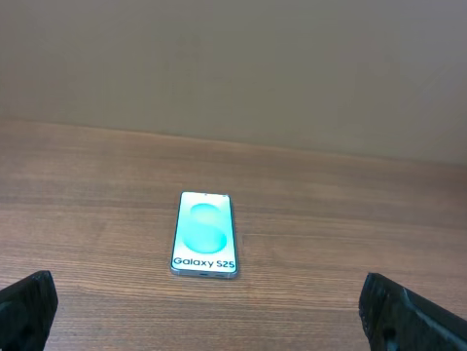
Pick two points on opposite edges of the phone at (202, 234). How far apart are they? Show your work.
Physical size ≈ 6.8 cm
Edge pixels: (175, 232), (235, 237)
Apparent size = sqrt((235 - 175)^2 + (237 - 232)^2) = 60 px
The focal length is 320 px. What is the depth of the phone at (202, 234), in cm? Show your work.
Distance = focal length * physical size / apparent size = 320 * 6.8 / 60 = 36.3 cm
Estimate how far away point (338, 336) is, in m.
0.278
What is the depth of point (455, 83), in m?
0.592
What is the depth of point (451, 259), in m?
0.394
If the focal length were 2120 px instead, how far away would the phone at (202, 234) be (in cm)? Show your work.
Distance = focal length * physical size / apparent size = 2120 * 6.8 / 60 = 240.3 cm
